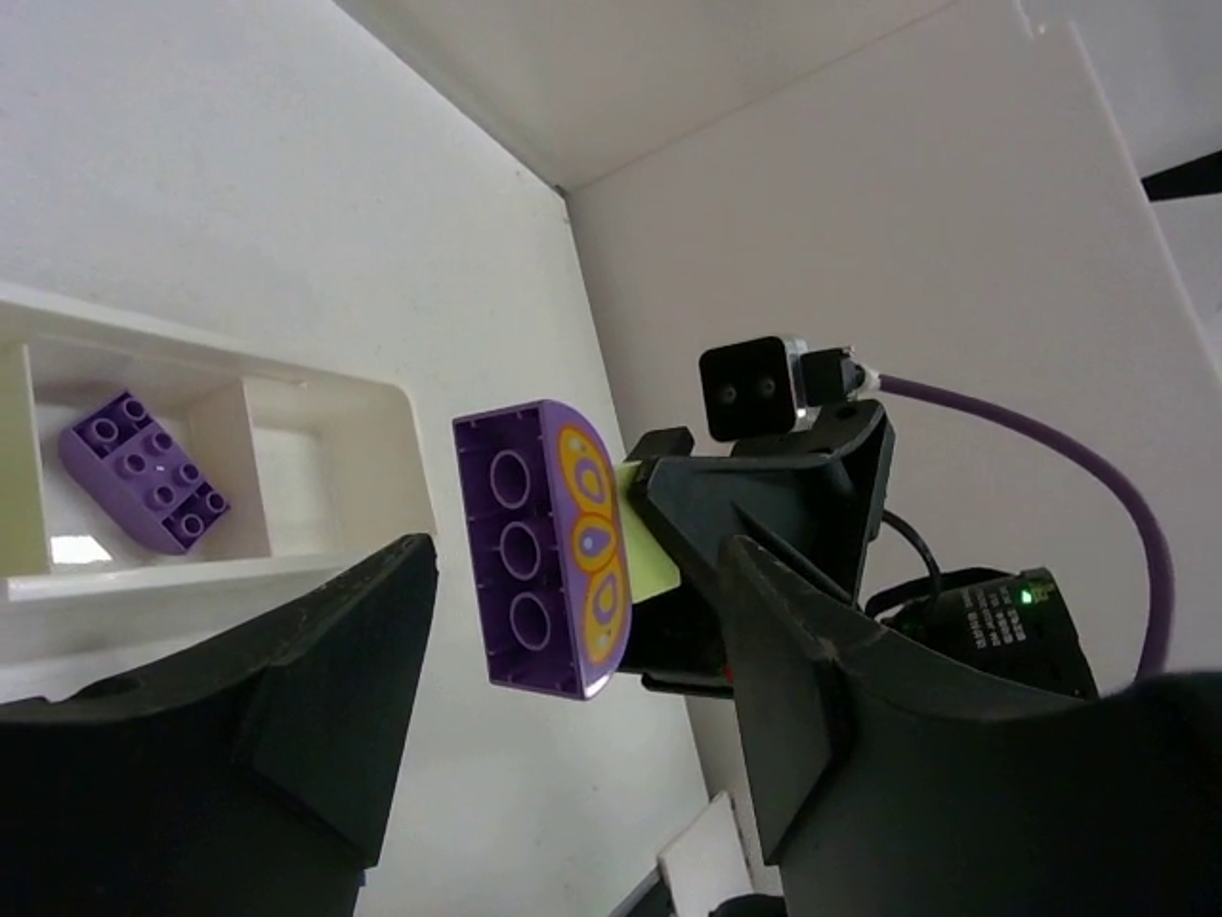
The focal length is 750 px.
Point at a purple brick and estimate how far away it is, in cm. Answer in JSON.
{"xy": [117, 449], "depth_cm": 28.1}
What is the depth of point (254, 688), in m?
0.075
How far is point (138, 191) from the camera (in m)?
0.354
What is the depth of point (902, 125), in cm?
76.1
